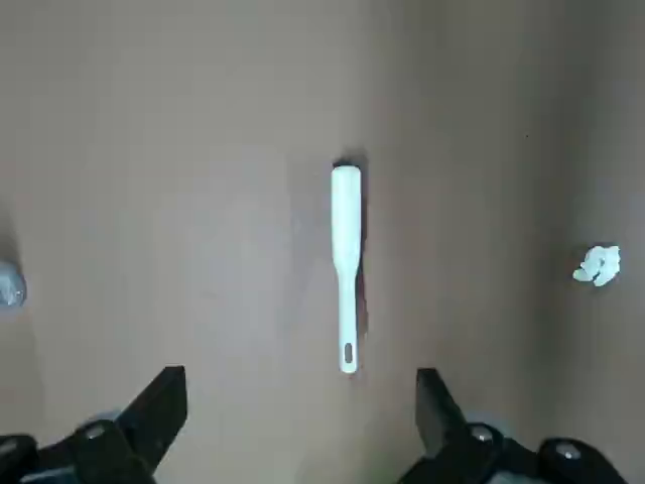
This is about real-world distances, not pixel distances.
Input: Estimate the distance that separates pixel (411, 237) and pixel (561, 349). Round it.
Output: They're about 30 cm apart.
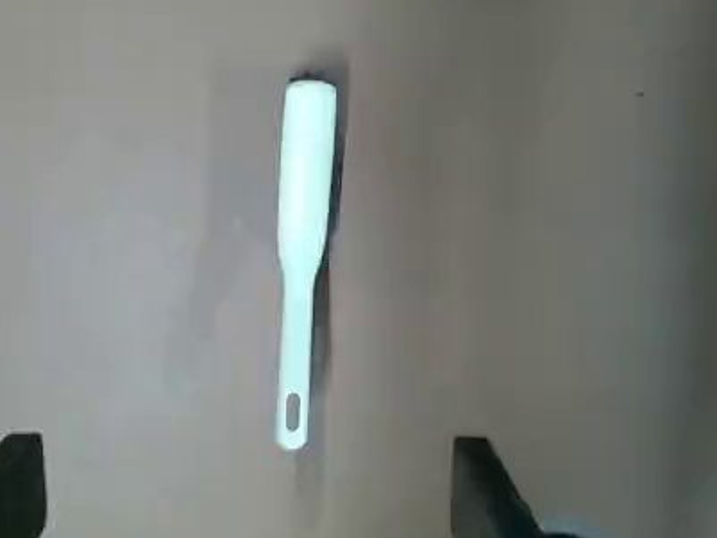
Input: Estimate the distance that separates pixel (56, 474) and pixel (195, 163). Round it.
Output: They're about 31 cm apart.
